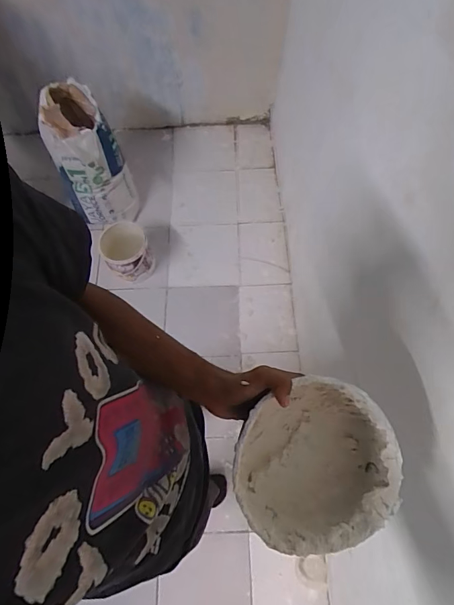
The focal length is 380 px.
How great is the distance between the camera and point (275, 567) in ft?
3.790

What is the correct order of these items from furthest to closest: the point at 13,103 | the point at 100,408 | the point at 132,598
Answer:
1. the point at 13,103
2. the point at 132,598
3. the point at 100,408

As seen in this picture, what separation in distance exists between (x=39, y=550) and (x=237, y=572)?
1155mm

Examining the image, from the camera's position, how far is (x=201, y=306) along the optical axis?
1473 mm

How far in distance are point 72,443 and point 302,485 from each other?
1.068ft

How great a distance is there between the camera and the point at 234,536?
118.0cm

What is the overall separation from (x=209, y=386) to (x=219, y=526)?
0.954m

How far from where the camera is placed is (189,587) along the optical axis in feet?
3.778

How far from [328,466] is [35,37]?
4.777 ft

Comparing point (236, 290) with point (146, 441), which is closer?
point (146, 441)

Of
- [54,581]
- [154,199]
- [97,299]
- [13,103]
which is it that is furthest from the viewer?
[154,199]

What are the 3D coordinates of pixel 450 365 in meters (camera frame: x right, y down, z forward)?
(0.277, 0.078, 0.473)

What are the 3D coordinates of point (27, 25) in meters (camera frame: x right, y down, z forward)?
(-0.618, -0.860, 1.187)

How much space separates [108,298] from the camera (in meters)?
0.476

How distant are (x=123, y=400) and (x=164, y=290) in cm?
118.0

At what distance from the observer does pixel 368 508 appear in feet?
1.396

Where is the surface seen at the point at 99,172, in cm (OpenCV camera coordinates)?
(-42.7, -43.6, 127.9)

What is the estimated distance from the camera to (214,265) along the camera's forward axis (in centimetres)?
148.7

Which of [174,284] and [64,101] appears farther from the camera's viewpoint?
[174,284]

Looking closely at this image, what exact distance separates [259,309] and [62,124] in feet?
2.899

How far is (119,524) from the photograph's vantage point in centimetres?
31.5

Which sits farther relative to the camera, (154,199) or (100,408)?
(154,199)

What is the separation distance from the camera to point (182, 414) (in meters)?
0.478
